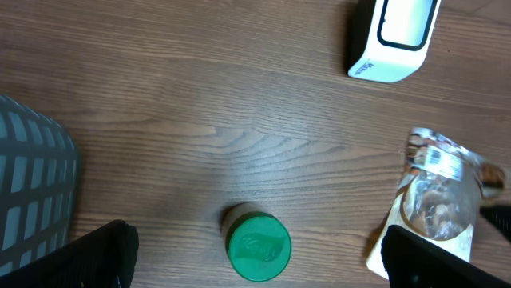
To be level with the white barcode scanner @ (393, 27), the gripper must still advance 0.288 meters.
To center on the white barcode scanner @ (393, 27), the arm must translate right.
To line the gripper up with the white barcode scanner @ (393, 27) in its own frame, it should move 0.174 meters right and 0.062 meters up.
